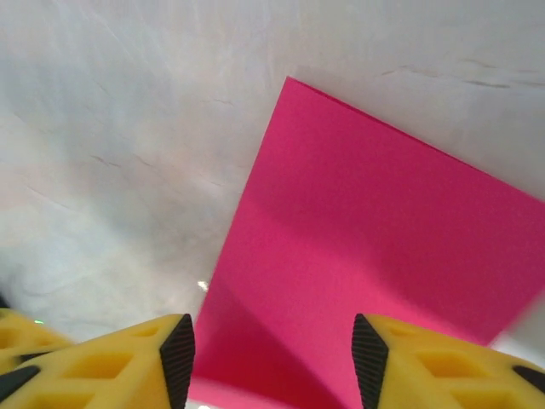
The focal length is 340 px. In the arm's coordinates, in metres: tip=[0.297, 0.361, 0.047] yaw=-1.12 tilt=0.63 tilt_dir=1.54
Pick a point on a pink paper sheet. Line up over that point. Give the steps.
Pink paper sheet: pixel (358, 219)
Spot straight below the gripper: (327, 285)
Offset right in the picture ~ 0.011 m
Offset up in the picture ~ 0.027 m
Picture right, in the arm's axes = (cos(yaw), sin(yaw)) = (cos(-1.12), sin(-1.12)) = (0.436, -0.900)
Picture up, in the arm's axes = (-sin(yaw), cos(yaw)) = (0.900, 0.436)
Move = offset right * picture right + offset up * picture up = 0.011 * (0.436, -0.900) + 0.027 * (0.900, 0.436) = (0.029, 0.002) m
New position = tip + move = (0.297, 0.361) + (0.029, 0.002) = (0.326, 0.363) m
Length of the move = sqrt(0.029**2 + 0.002**2) = 0.029 m
Lined up before the move (within 0.02 m)? 0.029 >= 0.02, so no
